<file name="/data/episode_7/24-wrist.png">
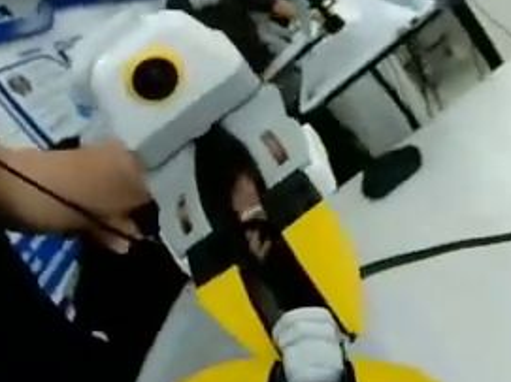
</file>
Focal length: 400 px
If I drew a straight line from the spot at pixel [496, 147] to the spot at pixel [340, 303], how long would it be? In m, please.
0.397
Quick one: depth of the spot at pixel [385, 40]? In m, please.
0.546
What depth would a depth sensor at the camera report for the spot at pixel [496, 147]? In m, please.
0.414
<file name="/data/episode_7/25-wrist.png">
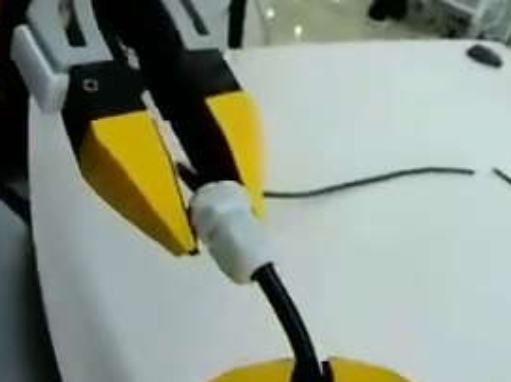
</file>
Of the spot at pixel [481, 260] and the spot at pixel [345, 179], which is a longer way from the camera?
spot at pixel [345, 179]
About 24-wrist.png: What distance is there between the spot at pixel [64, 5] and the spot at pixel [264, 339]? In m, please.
3.123
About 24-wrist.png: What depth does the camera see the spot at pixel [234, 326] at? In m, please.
0.140
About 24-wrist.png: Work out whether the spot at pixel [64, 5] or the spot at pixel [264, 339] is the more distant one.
spot at pixel [64, 5]
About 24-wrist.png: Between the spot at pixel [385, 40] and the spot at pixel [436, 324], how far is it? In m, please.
0.419
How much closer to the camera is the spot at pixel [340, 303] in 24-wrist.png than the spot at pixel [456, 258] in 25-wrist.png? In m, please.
0.244
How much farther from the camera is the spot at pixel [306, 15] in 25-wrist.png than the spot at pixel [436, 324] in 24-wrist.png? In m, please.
2.721
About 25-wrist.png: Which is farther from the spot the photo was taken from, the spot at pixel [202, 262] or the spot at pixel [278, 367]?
spot at pixel [202, 262]
